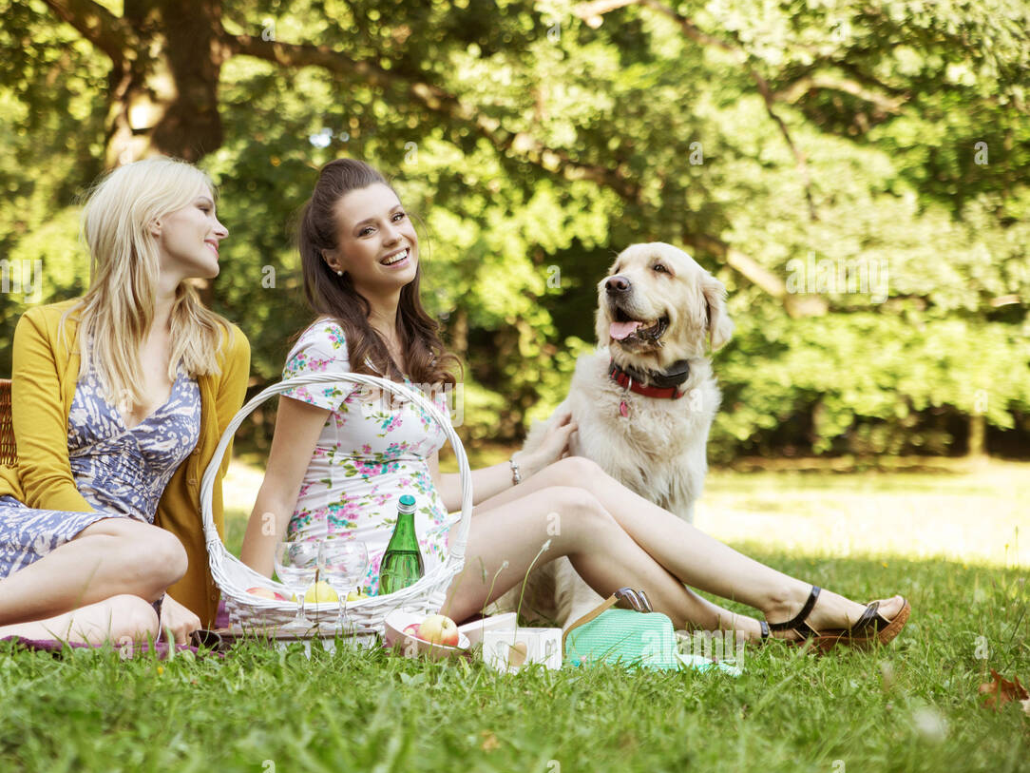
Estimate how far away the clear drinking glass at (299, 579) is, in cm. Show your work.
Opposite edges: (304, 540), (299, 622)
Real span: about 23.6 cm
Span in pixels = sqrt((304 - 299)^2 + (622 - 540)^2) = 82 px
Focal length: about 1030 px
Depth = focal length * real span / span in pixels = 1030 * 23.6 / 82 = 296.4 cm
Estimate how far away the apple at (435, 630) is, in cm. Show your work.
Opposite edges: (416, 633), (458, 633)
Real span: about 10.4 cm
Span in pixels = 458 - 416 = 42 px
Depth = focal length * real span / span in pixels = 1030 * 10.4 / 42 = 255.0 cm
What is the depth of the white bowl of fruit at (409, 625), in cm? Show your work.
Opposite edges: (384, 633), (470, 642)
Real span: about 21.3 cm
Span in pixels = sqrt((470 - 384)^2 + (642 - 633)^2) = 86 px
Depth = focal length * real span / span in pixels = 1030 * 21.3 / 86 = 255.1 cm
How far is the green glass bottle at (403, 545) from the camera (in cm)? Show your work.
Opposite edges: (407, 495), (400, 590)
Real span: about 26.4 cm
Span in pixels = sqrt((407 - 400)^2 + (590 - 495)^2) = 95 px
Depth = focal length * real span / span in pixels = 1030 * 26.4 / 95 = 286.2 cm
